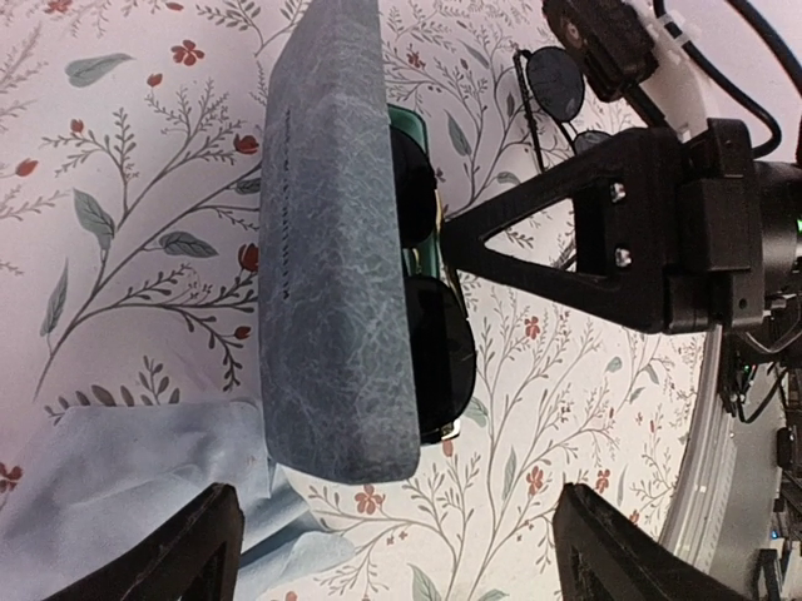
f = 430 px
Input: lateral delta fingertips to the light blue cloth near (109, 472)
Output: Roughly 9.9 centimetres to the left for the light blue cloth near (109, 472).
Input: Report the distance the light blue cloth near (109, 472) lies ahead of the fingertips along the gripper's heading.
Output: About 1.5 centimetres along the axis.
